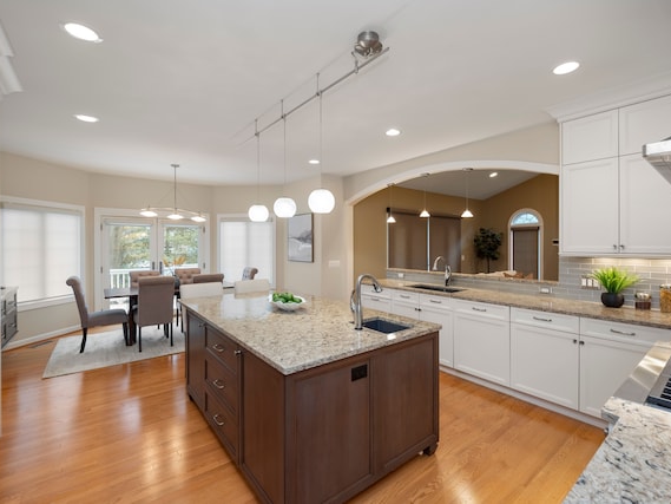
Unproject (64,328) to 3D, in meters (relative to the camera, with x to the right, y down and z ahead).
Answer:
(-4.28, 1.22, 5.50)

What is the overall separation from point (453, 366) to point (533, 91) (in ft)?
8.82

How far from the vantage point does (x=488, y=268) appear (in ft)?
14.7

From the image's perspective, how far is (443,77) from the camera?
7.78 feet

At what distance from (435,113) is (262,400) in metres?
2.70

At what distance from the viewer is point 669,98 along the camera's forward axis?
234cm

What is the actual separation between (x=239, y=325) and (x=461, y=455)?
176 centimetres

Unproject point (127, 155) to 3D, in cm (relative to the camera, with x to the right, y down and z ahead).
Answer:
(-284, -133, 474)

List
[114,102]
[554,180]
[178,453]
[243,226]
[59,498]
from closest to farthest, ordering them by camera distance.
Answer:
1. [59,498]
2. [178,453]
3. [114,102]
4. [554,180]
5. [243,226]

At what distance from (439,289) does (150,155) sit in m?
4.29

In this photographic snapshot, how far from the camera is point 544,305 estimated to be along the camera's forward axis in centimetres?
291

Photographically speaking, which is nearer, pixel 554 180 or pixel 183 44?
pixel 183 44

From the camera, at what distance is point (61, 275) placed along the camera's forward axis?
5.51m

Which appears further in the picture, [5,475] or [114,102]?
[114,102]

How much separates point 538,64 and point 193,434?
361 cm

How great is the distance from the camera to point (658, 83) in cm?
233

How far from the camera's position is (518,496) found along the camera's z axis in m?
1.90

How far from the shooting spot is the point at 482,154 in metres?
3.68

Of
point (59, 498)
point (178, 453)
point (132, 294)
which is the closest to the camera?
point (59, 498)

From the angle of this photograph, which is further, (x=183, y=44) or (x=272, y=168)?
(x=272, y=168)

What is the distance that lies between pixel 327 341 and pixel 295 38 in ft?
5.84

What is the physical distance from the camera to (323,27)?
188 cm

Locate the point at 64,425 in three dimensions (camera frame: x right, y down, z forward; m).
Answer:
(-2.15, 1.38, 2.77)
